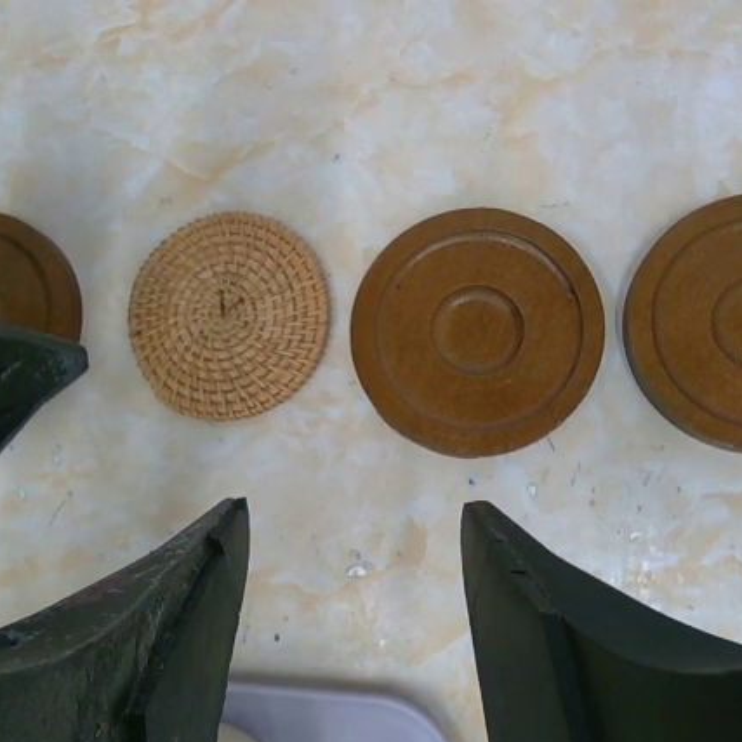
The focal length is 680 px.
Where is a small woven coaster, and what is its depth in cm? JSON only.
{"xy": [230, 296], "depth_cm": 31.6}
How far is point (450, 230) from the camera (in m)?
0.30
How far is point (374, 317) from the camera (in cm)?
30.2
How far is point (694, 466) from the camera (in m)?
0.28
